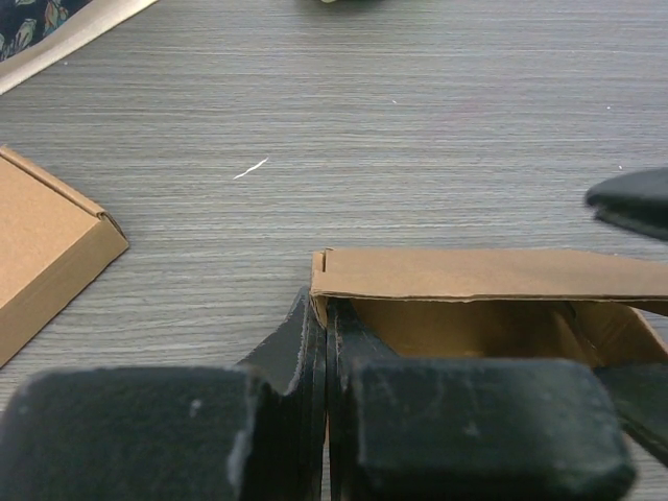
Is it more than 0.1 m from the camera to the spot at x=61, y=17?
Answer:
Yes.
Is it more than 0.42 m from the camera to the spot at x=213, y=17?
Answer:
No.
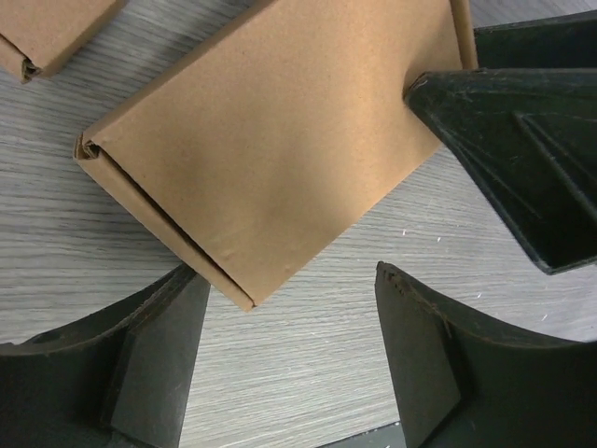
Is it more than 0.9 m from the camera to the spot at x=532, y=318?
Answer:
No.
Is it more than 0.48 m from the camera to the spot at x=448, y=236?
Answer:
No.
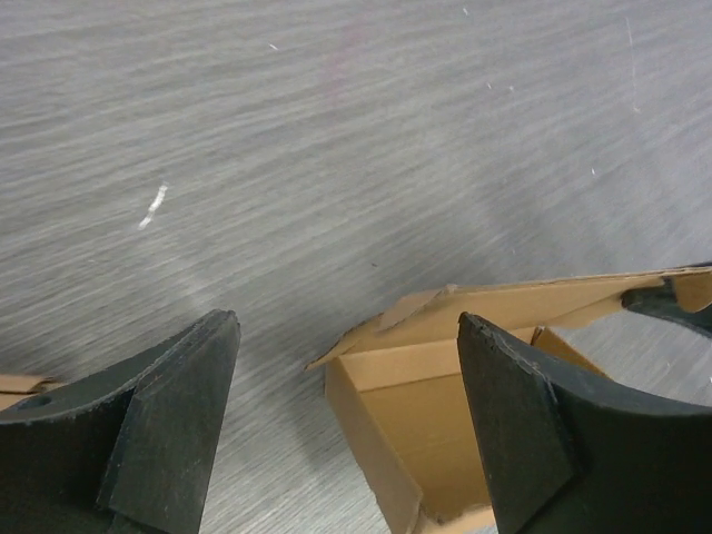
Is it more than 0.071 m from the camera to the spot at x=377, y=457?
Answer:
Yes.
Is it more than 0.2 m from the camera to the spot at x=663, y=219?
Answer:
Yes.
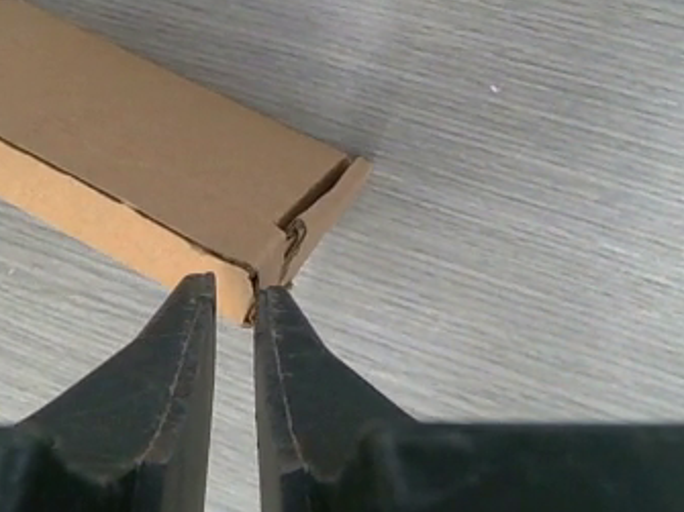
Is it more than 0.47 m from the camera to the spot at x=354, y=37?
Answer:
No.
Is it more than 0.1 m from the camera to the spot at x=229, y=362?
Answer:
Yes.
